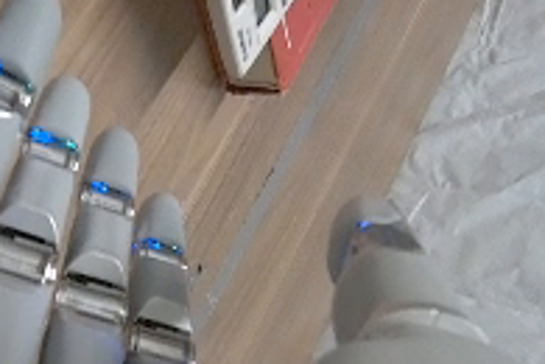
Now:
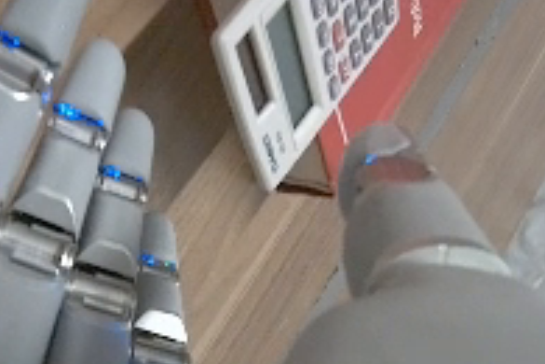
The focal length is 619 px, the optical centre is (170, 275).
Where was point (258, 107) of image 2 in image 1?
[235, 5]
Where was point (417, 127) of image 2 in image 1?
[332, 51]
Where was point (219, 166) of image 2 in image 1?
[189, 69]
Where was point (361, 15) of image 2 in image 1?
out of view
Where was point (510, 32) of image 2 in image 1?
out of view
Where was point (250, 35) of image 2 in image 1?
out of view
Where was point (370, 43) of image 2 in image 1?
out of view
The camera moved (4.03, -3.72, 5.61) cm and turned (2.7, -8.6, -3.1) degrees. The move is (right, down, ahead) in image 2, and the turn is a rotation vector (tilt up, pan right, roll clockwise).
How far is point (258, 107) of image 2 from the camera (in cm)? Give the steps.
Match in image 1: (235, 5)
Lens distortion: small, but non-square pixels can throw off triangulation
Depth ≈ 18.3 cm
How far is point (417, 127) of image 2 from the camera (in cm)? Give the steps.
Match in image 1: (332, 51)
Lens distortion: small, but non-square pixels can throw off triangulation
Depth ≈ 37.4 cm
